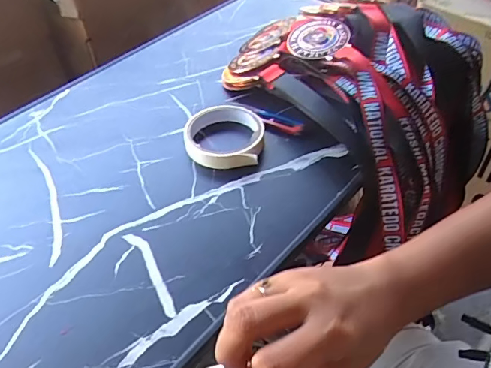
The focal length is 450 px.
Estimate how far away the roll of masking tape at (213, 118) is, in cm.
50.9
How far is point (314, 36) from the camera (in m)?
0.56
